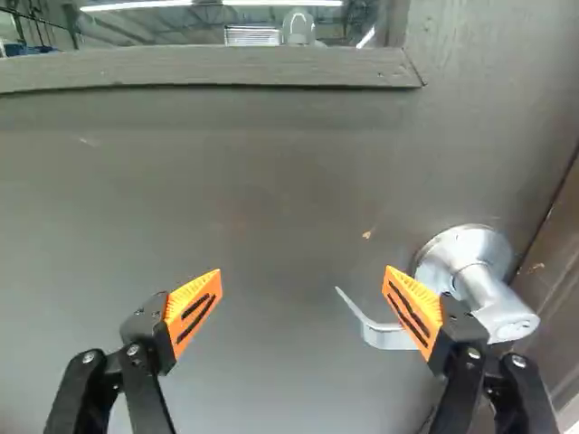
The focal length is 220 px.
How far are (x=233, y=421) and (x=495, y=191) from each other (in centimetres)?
46.1

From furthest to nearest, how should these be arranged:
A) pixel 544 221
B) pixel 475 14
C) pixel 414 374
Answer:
pixel 414 374 → pixel 544 221 → pixel 475 14

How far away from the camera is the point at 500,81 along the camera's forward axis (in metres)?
0.142

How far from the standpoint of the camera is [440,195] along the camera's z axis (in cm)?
17.6

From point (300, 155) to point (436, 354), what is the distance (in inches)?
5.98

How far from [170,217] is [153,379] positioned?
136 mm

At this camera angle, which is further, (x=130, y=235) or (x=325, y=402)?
(x=325, y=402)

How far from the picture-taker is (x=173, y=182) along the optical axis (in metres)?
0.180

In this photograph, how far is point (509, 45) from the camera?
0.133 m

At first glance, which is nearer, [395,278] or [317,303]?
[395,278]

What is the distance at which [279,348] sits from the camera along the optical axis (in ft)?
0.855

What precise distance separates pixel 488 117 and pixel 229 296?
27.1cm

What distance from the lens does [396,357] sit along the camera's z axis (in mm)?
263

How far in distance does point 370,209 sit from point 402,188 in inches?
1.16

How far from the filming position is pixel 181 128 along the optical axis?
162mm

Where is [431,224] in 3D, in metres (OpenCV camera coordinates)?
(0.118, -0.001, 0.187)

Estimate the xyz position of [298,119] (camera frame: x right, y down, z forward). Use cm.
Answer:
(0.1, -7.8, 15.6)

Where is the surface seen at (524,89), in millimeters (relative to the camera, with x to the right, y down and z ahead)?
(158, -96, 143)

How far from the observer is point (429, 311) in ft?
0.405

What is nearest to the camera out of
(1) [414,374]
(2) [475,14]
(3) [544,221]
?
(2) [475,14]

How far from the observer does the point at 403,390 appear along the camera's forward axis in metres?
0.293

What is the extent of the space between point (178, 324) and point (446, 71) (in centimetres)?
23.5

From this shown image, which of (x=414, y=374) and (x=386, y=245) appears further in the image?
(x=414, y=374)
